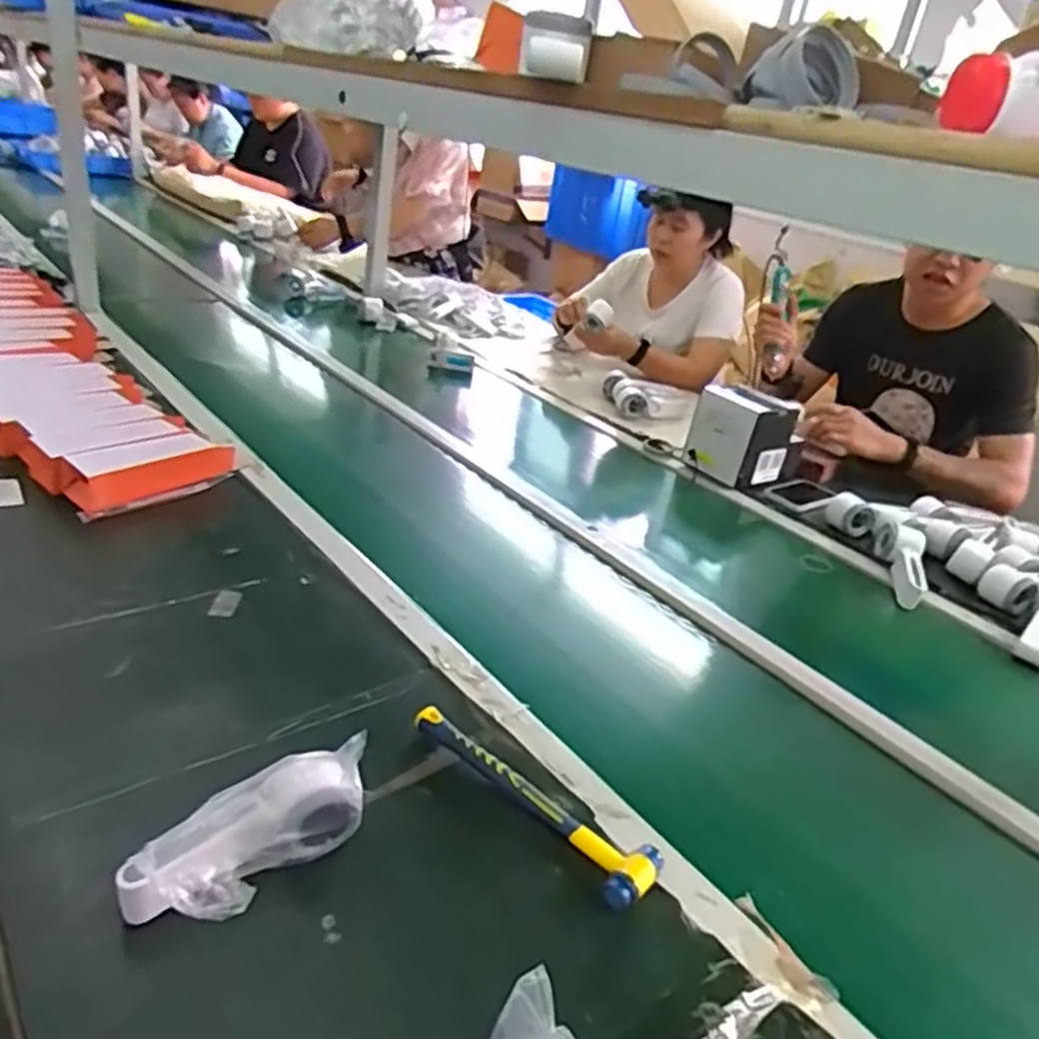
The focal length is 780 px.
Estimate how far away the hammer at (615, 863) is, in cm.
66.5
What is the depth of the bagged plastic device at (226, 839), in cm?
55.2
